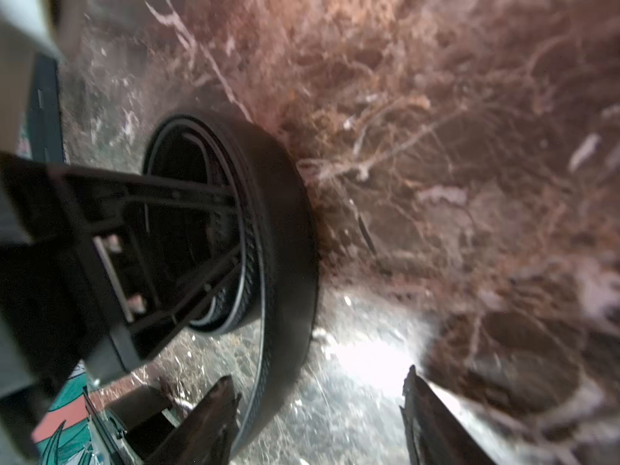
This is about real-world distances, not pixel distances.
Measure the spot at pixel x=586, y=345 to the spot at pixel x=256, y=302, straight line. -> I'd say 11.1 centimetres.
Measure the spot at pixel x=546, y=313 to the spot at pixel x=495, y=123, straight line. -> I'd say 5.7 centimetres.
Measure the spot at pixel x=560, y=104 to the spot at pixel x=314, y=421, straight line. -> I'd say 16.4 centimetres.
In this picture, how far from the camera is the spot at pixel x=256, y=302? -> The camera is 11.5 centimetres from the spot at pixel x=256, y=302.
Which is nearer in depth, the spot at pixel x=314, y=421 or the spot at pixel x=560, y=104? -> Should be the spot at pixel x=560, y=104.
